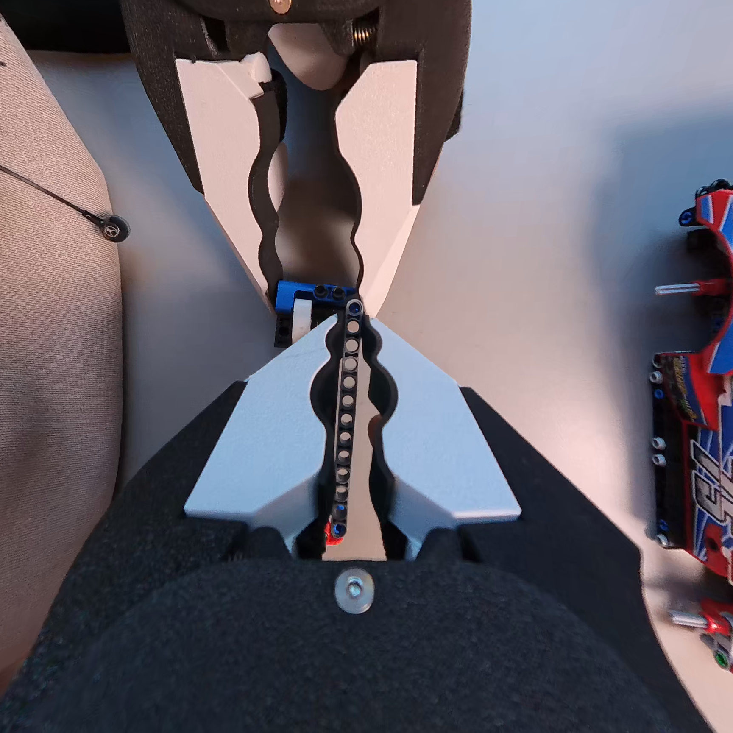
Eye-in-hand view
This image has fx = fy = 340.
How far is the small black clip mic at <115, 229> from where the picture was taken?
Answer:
approximately 16.9 cm
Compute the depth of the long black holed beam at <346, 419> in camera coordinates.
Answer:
approximately 14.7 cm
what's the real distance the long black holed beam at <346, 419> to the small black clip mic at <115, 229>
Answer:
approximately 15.4 cm
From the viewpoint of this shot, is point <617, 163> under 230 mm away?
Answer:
yes
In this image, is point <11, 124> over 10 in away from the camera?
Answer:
no
